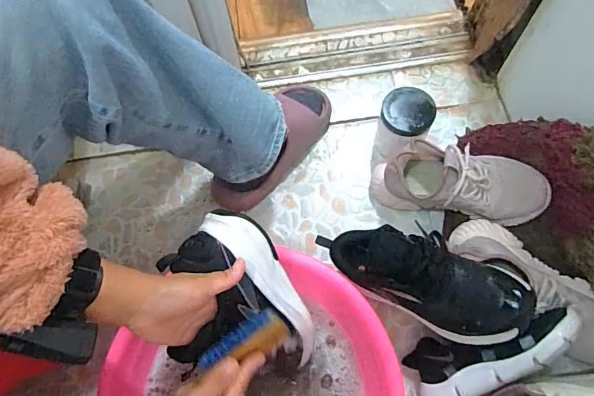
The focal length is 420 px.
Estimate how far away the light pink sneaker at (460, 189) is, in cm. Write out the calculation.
Edges: (371, 171), (551, 198)
Actual size across the view ≈ 27.5 cm
Apparent size = √((551 - 371)² + (198 - 171)²) = 182 px
Depth = focal length × actual size / apparent size = 420 × 27.5 / 182 = 63.5 cm
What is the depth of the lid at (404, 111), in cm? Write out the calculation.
Edges: (379, 112), (436, 112)
Actual size across the view ≈ 8.8 cm
Apparent size = 436 - 379 = 57 px
Depth = focal length × actual size / apparent size = 420 × 8.8 / 57 = 64.8 cm
